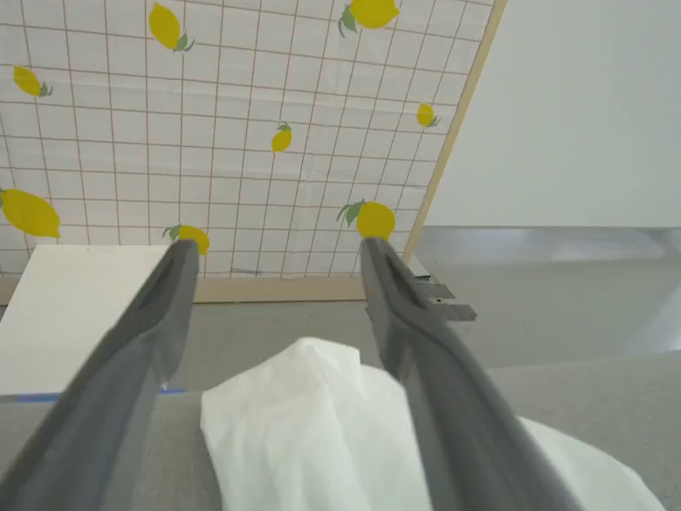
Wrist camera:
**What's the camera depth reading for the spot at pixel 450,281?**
The scene depth at the spot at pixel 450,281 is 113 cm.

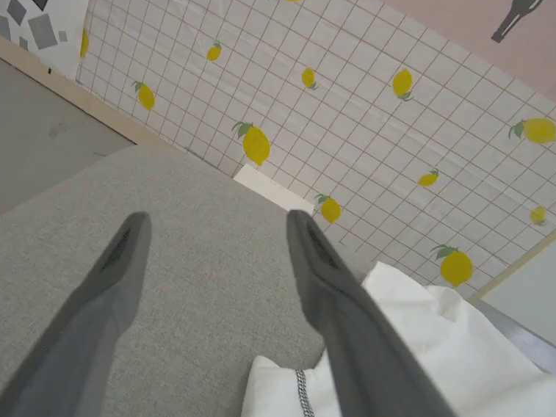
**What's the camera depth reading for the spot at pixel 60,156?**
The scene depth at the spot at pixel 60,156 is 88 cm.

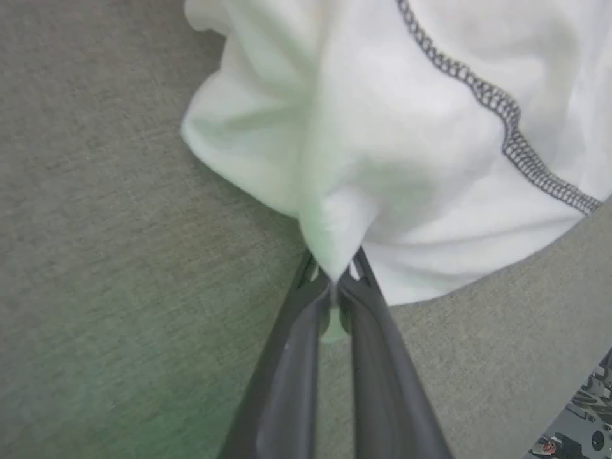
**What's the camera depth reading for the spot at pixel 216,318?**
The scene depth at the spot at pixel 216,318 is 10 cm.

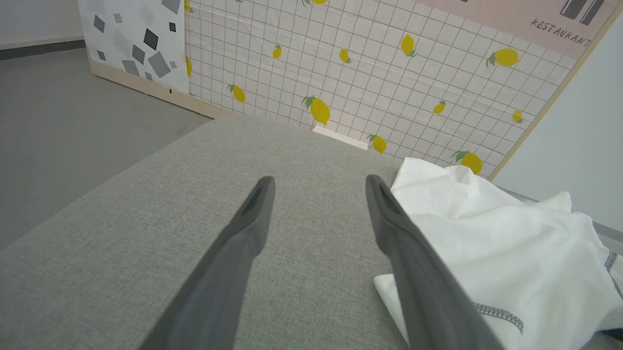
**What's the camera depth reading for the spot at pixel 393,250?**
The scene depth at the spot at pixel 393,250 is 10 cm.

